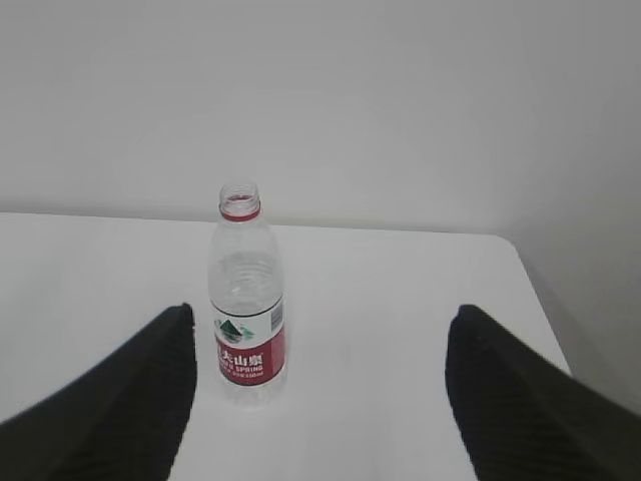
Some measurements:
The distance from the camera to the bottle at 247,300 is 39.4 cm.
In this image, the depth of the spot at pixel 373,316 is roughly 57.0 cm.
Looking through the camera, the spot at pixel 142,170 is about 67.4 cm away.
The spot at pixel 275,440 has a depth from the camera of 44.3 cm.
Judging by eye, the spot at pixel 209,436 is 44.3 cm from the camera.
Of the spot at pixel 577,404 and the spot at pixel 94,342, the camera is farther from the spot at pixel 94,342.
The spot at pixel 1,171 has a depth from the camera of 68.4 cm.
From the bottle at 247,300 to the spot at pixel 275,440 it is 14.3 cm.
